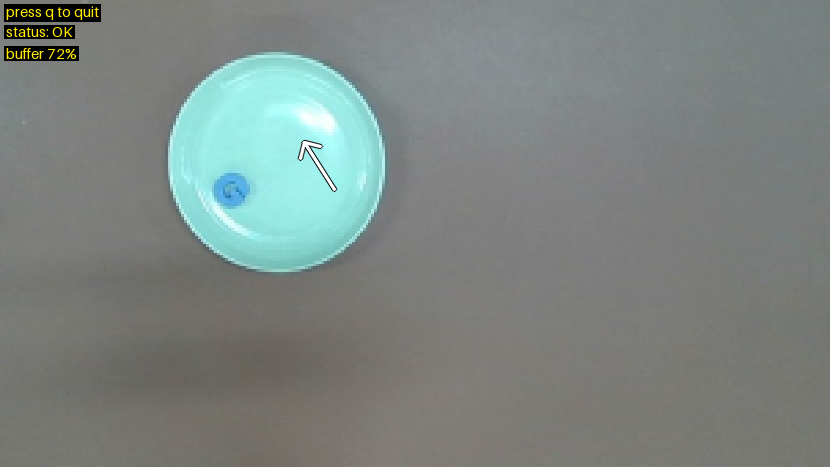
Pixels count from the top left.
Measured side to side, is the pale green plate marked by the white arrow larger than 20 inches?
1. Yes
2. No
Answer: 2
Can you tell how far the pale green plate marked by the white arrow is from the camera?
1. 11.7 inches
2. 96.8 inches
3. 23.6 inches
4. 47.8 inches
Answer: 3
